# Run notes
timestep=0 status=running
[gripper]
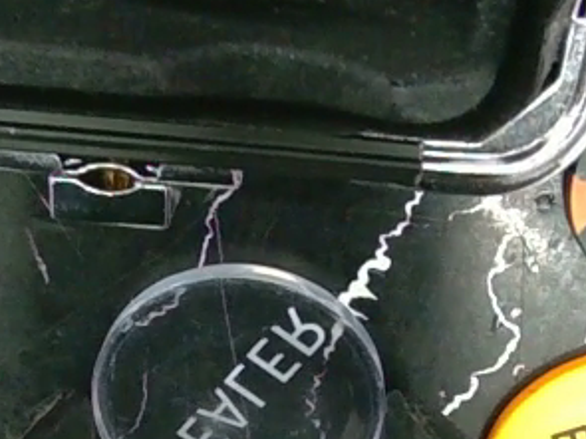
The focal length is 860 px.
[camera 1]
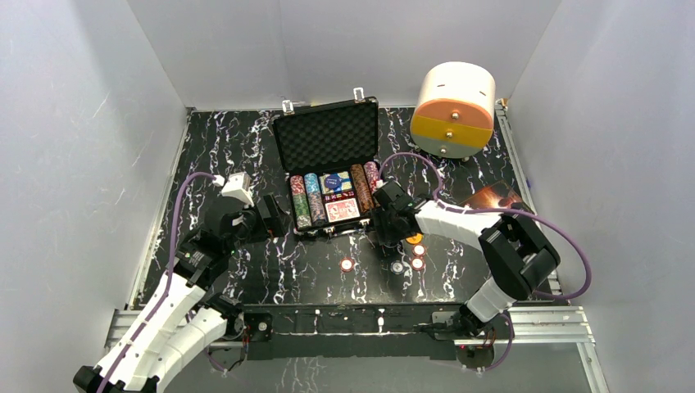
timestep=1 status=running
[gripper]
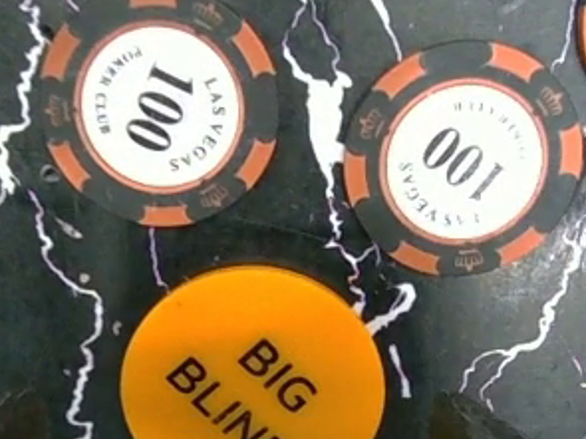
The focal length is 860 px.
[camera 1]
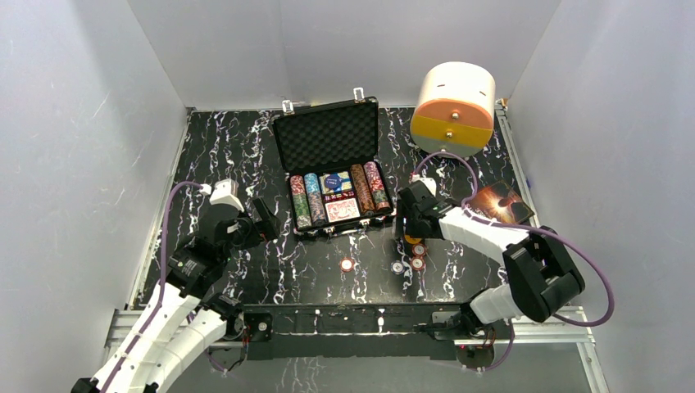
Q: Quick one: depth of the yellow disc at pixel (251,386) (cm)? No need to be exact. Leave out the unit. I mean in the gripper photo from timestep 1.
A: 15
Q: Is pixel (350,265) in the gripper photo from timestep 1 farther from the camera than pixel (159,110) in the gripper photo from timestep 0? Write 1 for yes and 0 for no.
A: 1
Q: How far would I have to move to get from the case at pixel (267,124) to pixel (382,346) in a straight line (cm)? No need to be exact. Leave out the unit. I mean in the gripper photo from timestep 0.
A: 7
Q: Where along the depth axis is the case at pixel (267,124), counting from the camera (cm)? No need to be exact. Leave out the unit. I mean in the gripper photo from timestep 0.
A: 9
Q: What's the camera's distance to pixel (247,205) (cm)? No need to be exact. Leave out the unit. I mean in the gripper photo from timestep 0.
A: 14
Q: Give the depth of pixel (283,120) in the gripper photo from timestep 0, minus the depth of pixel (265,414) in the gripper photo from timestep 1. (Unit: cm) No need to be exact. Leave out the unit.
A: -6
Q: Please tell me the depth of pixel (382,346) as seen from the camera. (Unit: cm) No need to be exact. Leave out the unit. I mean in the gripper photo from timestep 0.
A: 14
